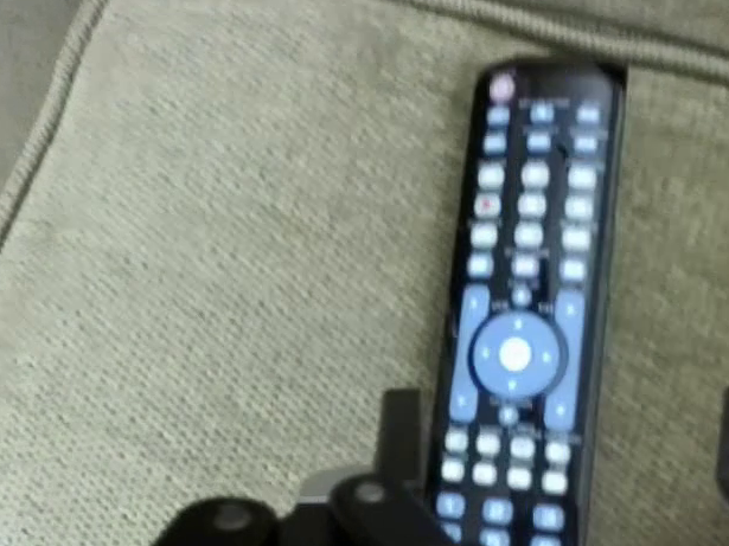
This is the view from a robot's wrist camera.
<question>What's the camera's distance to the spot at (33,441)? Measure in centimetres. A rough figure will do.</question>
<answer>30 centimetres</answer>
<question>Is the distance from the camera to the spot at (206,36) greater than the distance to the slim black rectangular remote seen at (526,338)? Yes or no?</question>
<answer>yes</answer>
<question>Estimate the extra distance from the camera to the spot at (232,235) compared with the spot at (506,486). Measure in centimetres. A rough figure will do.</question>
<answer>5 centimetres</answer>
<question>How much distance lies between the slim black rectangular remote seen at (526,338) and the spot at (223,165), point to point? Measure in centimetres. A rough figure will do.</question>
<answer>12 centimetres</answer>
<question>what is distance of the spot at (531,500) to the camera
Measure in centimetres. A rough figure will do.</question>
<answer>25 centimetres</answer>
<question>Could you estimate how far the spot at (223,165) is from the camera? Measure in centimetres. A rough figure will do.</question>
<answer>31 centimetres</answer>
